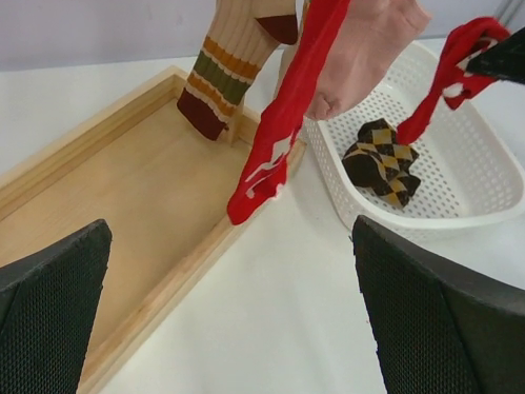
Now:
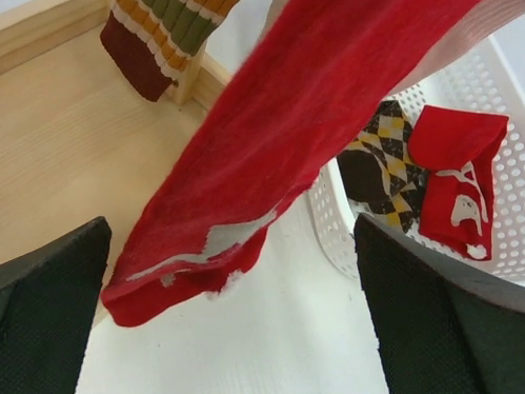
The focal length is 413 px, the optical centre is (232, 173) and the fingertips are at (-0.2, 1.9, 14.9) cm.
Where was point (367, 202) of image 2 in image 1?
[371, 187]
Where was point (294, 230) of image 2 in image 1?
[322, 214]
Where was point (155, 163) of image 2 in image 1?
[222, 181]
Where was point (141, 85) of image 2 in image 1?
[205, 131]
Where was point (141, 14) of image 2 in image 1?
[204, 86]
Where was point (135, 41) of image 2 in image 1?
[200, 103]
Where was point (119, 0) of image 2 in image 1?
[189, 80]
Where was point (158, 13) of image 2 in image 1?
[214, 84]
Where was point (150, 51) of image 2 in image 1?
[210, 107]
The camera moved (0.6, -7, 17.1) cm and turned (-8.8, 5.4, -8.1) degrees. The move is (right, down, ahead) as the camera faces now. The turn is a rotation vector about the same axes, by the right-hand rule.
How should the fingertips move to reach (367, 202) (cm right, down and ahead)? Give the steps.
Match in image 1: (371, 187)
Lens distortion: small
Corrected for the turn = (371, 187) rotated by (8.8, -5.4, 8.1) degrees = (330, 140)
Shift in y = 140 - 202 = -62 px
Pixels from centre = 140 - 173 = -33 px
Depth = (focal length · move down - pixels from centre · move ahead) / shift = (413 · (-7) - (-33) · 17.1) / (-62) = (-2891 - (-564.3)) / (-62) = -2326.7 / (-62) = 37.5 cm
Right of the camera = (x - centre x) · depth / focal length = (367 - 232) · 37.5 / 413 = 12.3 cm
Down from the camera = (y - centre y) · depth / focal length = (202 - 173) · 37.5 / 413 = 2.6 cm
Offset = (right, down, depth) - fingertips = (12.3, 2.6, 37.5) - (-0.2, 1.9, 14.9) = (12.5, 0.7, 22.6) cm
Is that point where the fingertips would close? no
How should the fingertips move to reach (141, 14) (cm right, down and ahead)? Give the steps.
Match in image 1: (204, 86)
Lens distortion: small
Corrected for the turn = (204, 86) rotated by (8.8, -5.4, 8.1) degrees = (180, 10)
Shift in x = 180 - 141 = 39 px
Pixels from centre = 180 - 232 = -52 px
Depth = (focal length · move right - pixels from centre · move ahead) / shift = (413 · 0.6 - (-52) · 17.1) / 39 = (247.8 - (-889.2)) / 39 = 1137 / 39 = 29.2 cm
Right of the camera = (x - centre x) · depth / focal length = (141 - 232) · 29.2 / 413 = -6.4 cm
Down from the camera = (y - centre y) · depth / focal length = (14 - 173) · 29.2 / 413 = -11.2 cm
Offset = (right, down, depth) - fingertips = (-6.4, -11.2, 29.2) - (-0.2, 1.9, 14.9) = (-6.2, -13.1, 14.3) cm
Is that point where the fingertips would close? no
